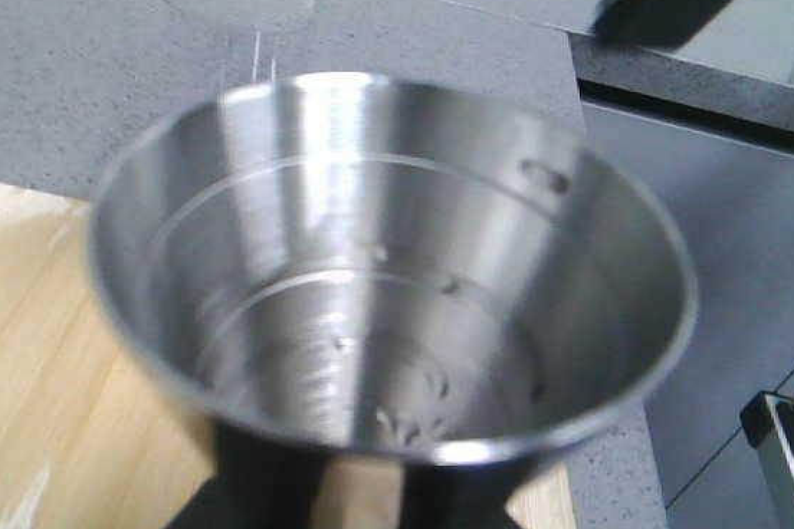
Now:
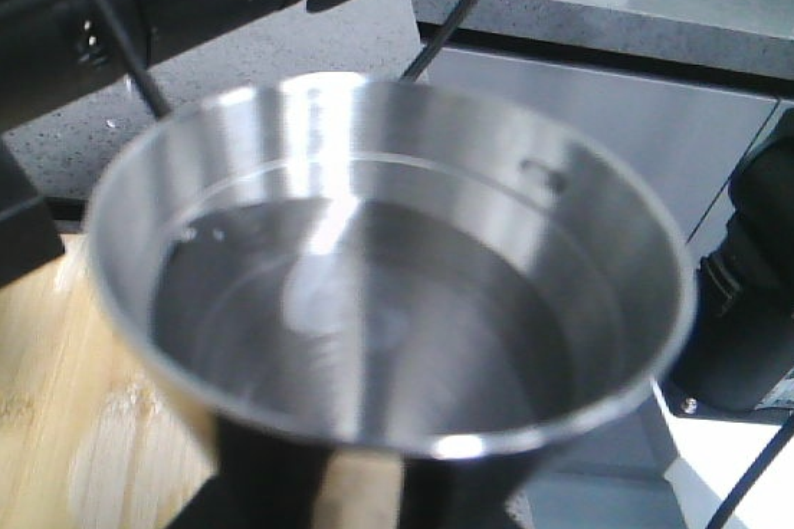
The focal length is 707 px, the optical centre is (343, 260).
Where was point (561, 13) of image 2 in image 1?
[724, 83]
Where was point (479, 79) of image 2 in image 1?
[627, 140]
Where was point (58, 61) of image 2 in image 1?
hidden
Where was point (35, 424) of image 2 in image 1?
hidden
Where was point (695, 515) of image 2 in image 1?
out of view
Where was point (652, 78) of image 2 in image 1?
out of view
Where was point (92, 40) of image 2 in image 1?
hidden
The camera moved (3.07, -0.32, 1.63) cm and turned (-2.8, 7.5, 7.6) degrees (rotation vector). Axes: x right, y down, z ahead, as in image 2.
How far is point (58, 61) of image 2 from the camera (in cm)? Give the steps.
Same point in image 1: hidden, so can't triangulate
Depth ≈ 19.0 cm
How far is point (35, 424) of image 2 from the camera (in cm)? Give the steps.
Same point in image 1: hidden, so can't triangulate
Depth ≈ 22.0 cm
